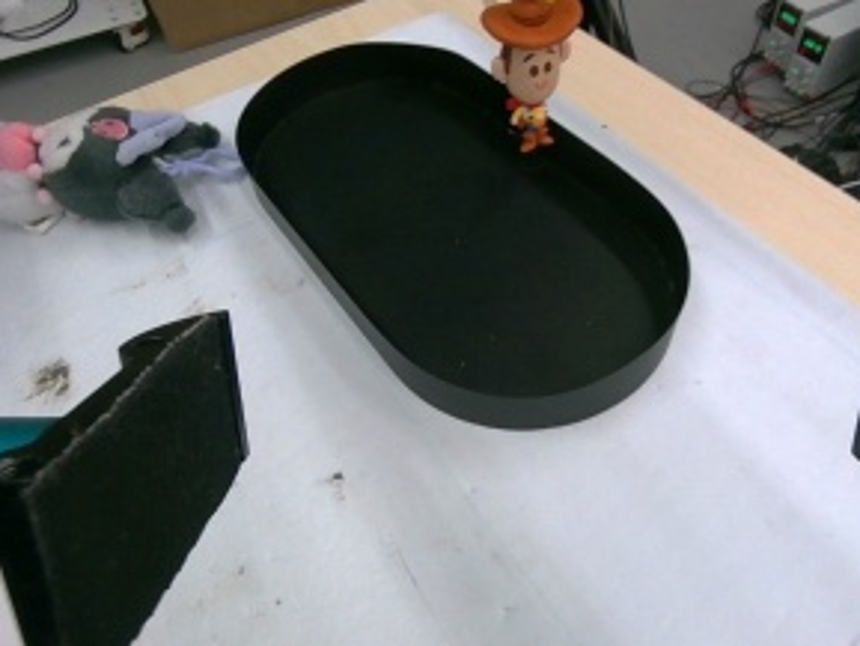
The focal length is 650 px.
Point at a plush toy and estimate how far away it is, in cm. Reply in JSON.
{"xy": [108, 153], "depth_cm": 34.4}
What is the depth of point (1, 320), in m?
0.337
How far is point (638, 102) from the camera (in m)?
0.445
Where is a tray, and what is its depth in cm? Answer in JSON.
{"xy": [498, 257], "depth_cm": 34.1}
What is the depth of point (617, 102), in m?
0.444
